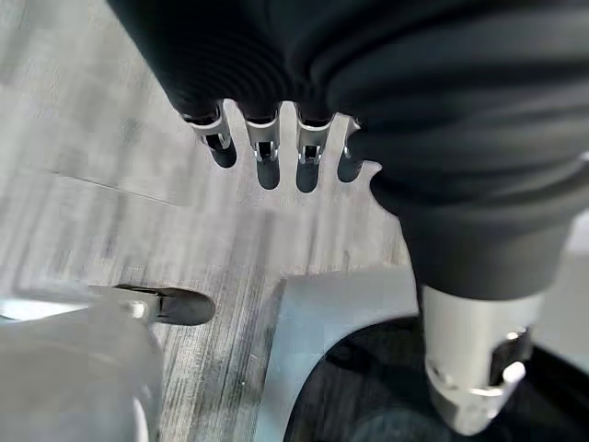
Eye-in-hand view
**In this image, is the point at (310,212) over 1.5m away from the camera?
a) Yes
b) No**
b

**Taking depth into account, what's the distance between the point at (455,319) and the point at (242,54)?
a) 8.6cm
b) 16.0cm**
a

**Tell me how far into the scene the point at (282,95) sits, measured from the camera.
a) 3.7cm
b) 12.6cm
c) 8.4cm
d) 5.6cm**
c

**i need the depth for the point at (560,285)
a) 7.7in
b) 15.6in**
a

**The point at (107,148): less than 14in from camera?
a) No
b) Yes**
a

